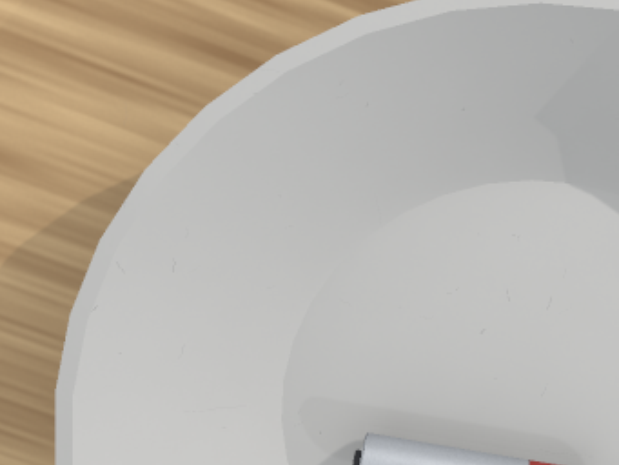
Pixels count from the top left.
<question>Looking at this photo, what's the depth of the plate at (543,313) (centimeters)? Roughly is fine. Digits only.</question>
<answer>23</answer>
<question>distance from camera to the point at (126,17) (centimeters)? Roughly is fine. Digits only.</question>
<answer>23</answer>
<question>What is the distance between the camera and the point at (587,189) (centimeters)? Roughly is fine. Digits only.</question>
<answer>22</answer>
<question>what is distance of the point at (394,373) to the camera
(Unit: centimeters) Roughly is fine. Digits only.</question>
<answer>23</answer>
<question>How far off is the point at (195,111) from whoever took this picture (centimeters)? Roughly is fine. Digits only.</question>
<answer>23</answer>
<question>What distance is the point at (338,418) from the camera at (centimeters)? Roughly is fine. Digits only.</question>
<answer>24</answer>
